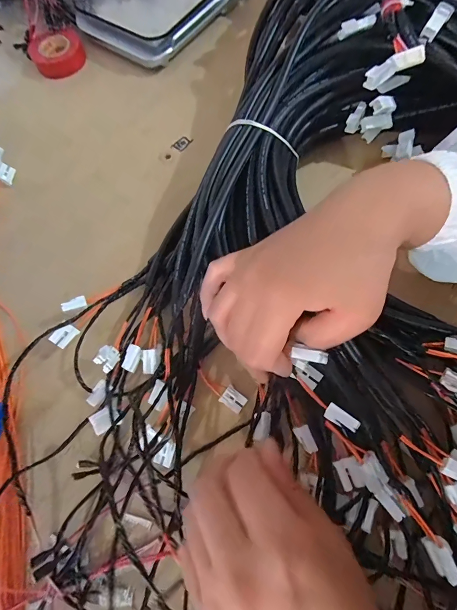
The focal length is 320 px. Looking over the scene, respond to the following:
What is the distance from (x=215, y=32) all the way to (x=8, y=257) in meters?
0.356

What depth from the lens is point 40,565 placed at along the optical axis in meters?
0.191

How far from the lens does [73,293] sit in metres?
0.292

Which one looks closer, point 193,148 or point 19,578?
point 19,578

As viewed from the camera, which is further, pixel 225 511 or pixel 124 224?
pixel 124 224

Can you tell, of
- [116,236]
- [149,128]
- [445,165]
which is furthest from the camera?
[149,128]

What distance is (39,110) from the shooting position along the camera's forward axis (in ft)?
1.200

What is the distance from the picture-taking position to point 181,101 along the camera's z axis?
360 millimetres

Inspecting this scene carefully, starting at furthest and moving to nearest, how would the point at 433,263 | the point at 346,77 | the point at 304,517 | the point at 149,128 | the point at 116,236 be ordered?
the point at 149,128 → the point at 116,236 → the point at 346,77 → the point at 433,263 → the point at 304,517

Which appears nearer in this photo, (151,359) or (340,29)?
(151,359)

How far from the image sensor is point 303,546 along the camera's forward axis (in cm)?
13.8

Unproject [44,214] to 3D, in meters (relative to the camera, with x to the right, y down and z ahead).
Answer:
(-0.184, -0.091, 0.319)

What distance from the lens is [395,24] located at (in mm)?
232

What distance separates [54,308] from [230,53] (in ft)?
1.152

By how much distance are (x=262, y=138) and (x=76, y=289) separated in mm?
209

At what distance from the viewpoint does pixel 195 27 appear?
0.374 meters

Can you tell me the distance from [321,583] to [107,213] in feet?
1.057

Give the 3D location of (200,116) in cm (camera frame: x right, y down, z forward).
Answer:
(-3.1, -20.5, 34.9)

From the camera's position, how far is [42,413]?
24.9 cm

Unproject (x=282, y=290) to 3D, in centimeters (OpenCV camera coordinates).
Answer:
(2.9, -0.8, 16.9)

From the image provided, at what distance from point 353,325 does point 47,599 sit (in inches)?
10.03

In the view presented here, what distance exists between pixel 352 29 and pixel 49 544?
0.448 meters

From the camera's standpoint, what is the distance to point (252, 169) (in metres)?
0.250
